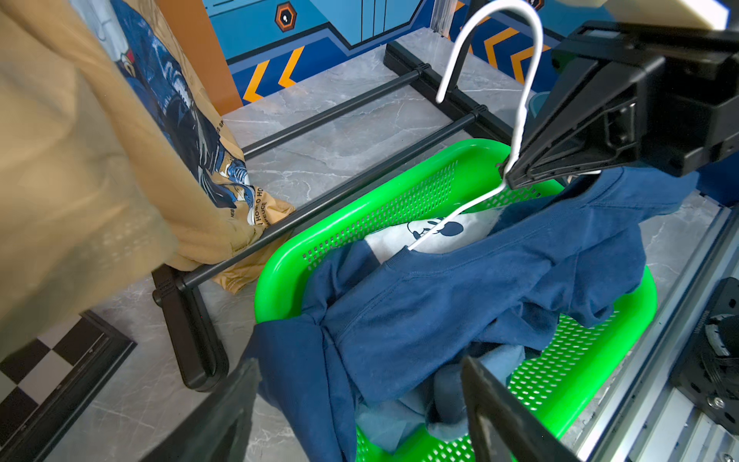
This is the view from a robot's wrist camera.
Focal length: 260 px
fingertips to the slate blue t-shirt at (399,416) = 0.198 meters
